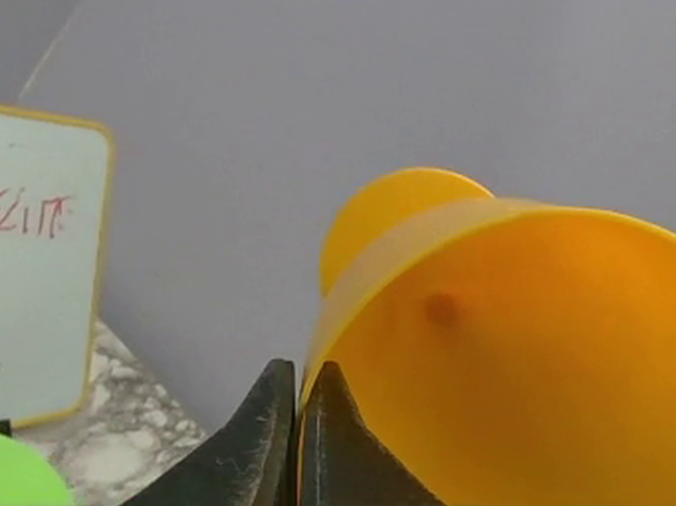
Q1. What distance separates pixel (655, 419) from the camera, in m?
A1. 0.165 meters

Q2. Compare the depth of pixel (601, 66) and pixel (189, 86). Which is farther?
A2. Pixel (189, 86)

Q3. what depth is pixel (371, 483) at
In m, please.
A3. 0.087 meters

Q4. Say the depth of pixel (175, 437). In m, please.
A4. 0.864 meters

